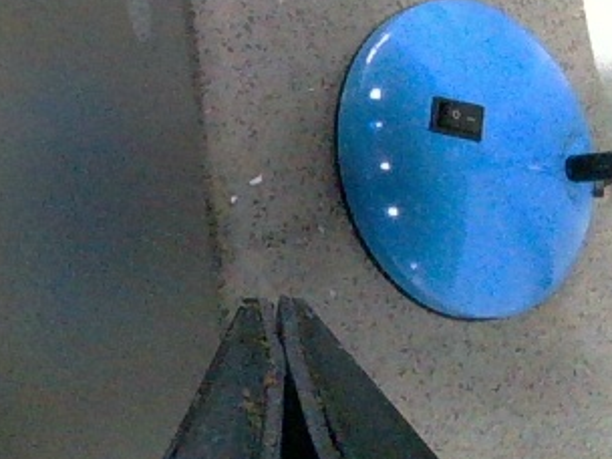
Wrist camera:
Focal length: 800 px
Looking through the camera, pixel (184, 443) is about 7.5cm away.
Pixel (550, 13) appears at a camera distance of 41.1cm.
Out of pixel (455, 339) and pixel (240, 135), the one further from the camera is pixel (455, 339).
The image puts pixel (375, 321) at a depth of 33.2cm.
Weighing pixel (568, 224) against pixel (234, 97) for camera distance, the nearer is pixel (234, 97).
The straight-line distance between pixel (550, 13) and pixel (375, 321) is 19.0cm.
